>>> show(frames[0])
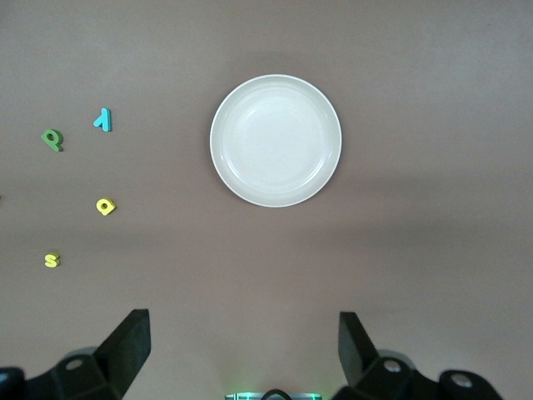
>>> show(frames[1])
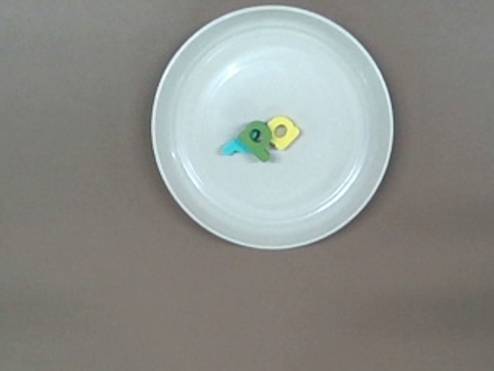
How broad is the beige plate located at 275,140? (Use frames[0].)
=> 20.0 cm
